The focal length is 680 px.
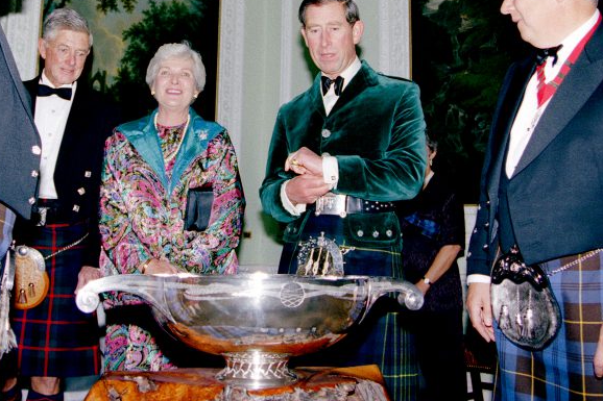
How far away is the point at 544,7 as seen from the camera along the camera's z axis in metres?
1.72

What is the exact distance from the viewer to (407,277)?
158 inches

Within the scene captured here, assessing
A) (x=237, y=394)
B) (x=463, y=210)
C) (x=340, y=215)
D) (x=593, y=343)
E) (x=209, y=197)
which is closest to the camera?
(x=237, y=394)

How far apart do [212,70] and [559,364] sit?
471 centimetres

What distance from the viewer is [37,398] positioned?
2.97 meters

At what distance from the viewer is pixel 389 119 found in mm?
2373

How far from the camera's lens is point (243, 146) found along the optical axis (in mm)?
6015

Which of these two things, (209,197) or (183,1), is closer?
(209,197)

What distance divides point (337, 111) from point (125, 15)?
3.29 m

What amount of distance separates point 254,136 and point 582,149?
4.72 metres

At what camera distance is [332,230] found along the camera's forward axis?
2.26 metres

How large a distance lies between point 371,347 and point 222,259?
842 millimetres

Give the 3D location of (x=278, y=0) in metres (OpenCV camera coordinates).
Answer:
(-0.22, -1.87, 6.20)

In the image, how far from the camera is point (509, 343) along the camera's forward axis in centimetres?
173

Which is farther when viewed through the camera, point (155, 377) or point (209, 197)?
point (209, 197)

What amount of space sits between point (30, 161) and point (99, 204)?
1.45 meters

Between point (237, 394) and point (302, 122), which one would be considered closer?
point (237, 394)

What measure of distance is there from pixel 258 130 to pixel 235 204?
344 centimetres

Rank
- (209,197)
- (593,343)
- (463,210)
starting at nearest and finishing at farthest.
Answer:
(593,343), (209,197), (463,210)

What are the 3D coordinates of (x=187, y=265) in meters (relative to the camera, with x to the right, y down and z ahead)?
(-0.45, 0.25, 2.70)

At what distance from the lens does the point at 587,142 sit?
160cm

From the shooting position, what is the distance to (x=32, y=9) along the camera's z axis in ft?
14.9

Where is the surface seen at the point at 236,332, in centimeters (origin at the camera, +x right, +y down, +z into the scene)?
(-12, 25, 130)
